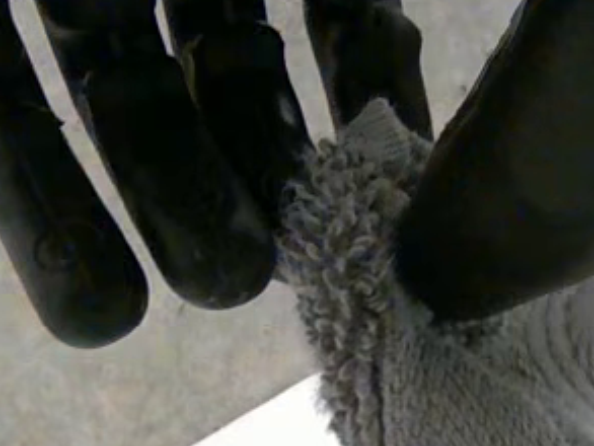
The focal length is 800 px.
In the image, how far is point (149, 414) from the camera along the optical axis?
623 millimetres

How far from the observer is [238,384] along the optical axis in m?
0.65

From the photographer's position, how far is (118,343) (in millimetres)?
621

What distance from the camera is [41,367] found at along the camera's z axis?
0.60m

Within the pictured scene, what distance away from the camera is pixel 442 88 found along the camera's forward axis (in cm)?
70.7

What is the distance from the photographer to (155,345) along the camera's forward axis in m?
0.63

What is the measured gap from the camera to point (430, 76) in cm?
70.5
